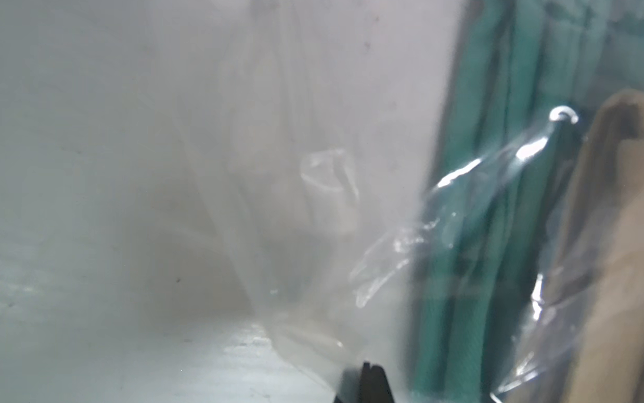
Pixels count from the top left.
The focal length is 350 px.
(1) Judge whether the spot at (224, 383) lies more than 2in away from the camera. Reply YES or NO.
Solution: YES
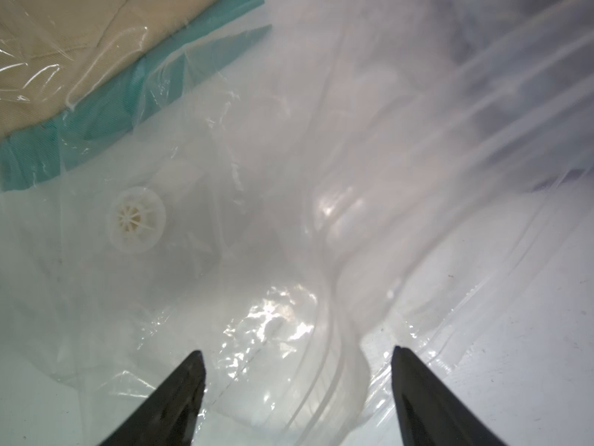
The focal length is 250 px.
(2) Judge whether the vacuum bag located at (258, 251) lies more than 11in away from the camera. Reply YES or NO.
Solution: NO
